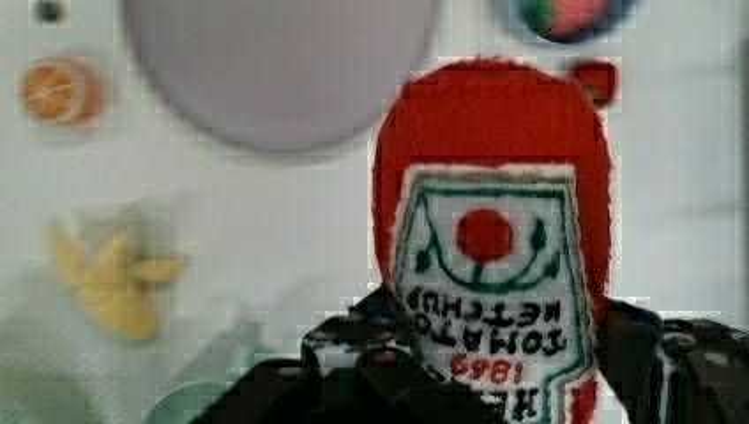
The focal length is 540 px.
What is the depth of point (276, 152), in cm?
46.7
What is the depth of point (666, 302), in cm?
44.1
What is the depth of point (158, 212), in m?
0.470
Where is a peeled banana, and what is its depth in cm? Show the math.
Position in the image: (110, 280)
Opposite edges: (87, 313), (127, 233)
Apparent size = √((127 - 87)² + (313 - 233)²) = 89 px
Physical size ≈ 7.6 cm
Distance = focal length · physical size / apparent size = 540 · 7.6 / 89 = 46.1 cm
